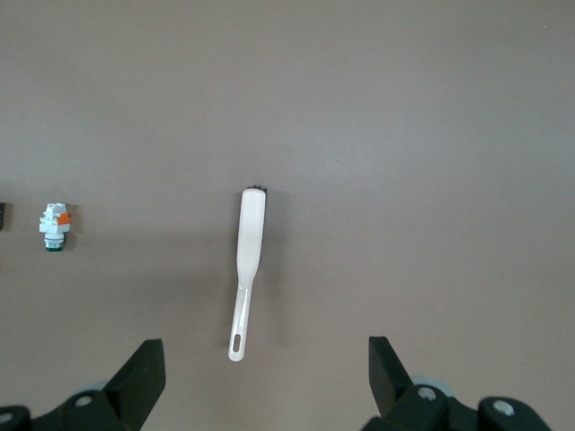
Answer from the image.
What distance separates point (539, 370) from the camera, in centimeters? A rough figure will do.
63 cm

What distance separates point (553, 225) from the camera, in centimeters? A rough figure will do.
61 cm

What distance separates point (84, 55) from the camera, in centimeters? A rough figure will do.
59 cm

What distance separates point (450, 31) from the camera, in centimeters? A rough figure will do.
58 cm

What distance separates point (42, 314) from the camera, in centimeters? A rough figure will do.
63 cm

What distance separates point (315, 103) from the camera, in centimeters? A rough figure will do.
59 cm

